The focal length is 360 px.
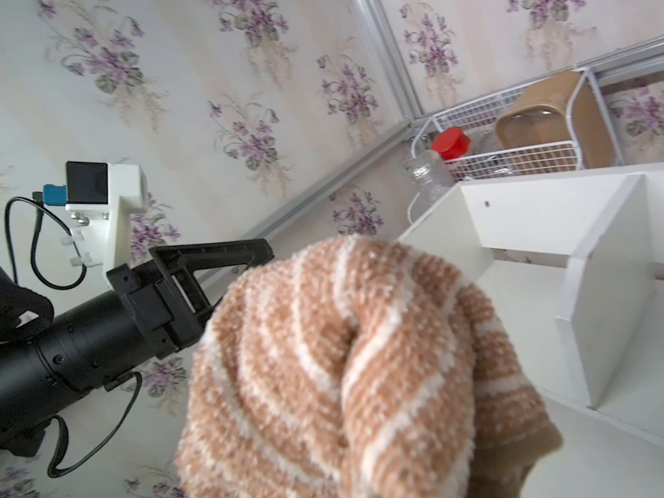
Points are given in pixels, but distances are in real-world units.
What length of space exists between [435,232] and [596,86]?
29.7 cm

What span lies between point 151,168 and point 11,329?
0.398 metres

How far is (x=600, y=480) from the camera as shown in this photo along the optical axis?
1.289ft

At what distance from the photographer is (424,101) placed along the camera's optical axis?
2.539 feet

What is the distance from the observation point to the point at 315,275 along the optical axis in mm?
81

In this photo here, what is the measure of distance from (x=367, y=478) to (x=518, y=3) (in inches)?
26.06

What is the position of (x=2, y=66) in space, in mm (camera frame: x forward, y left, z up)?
(554, 413, 213)

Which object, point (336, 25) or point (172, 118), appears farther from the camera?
point (336, 25)

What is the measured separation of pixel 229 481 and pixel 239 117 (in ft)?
2.154

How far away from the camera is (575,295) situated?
20.8 cm

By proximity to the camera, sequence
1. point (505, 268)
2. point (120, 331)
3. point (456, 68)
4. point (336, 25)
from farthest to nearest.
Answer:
point (336, 25) → point (456, 68) → point (505, 268) → point (120, 331)

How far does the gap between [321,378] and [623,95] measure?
0.623m

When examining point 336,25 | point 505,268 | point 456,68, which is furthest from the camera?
point 336,25

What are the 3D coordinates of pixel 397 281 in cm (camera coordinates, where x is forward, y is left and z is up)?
(7.3, -1.4, -0.6)

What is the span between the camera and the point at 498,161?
55.5 cm

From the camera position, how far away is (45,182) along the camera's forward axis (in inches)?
22.61

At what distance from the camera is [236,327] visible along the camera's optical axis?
92 mm

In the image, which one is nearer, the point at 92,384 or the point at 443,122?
the point at 92,384

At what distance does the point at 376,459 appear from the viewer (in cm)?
5.8

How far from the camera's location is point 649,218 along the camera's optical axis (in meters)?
0.262

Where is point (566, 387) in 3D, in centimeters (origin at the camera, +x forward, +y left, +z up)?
(26.1, -19.0, -10.4)

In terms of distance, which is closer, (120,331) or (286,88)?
(120,331)

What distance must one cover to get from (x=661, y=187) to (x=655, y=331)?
0.109m
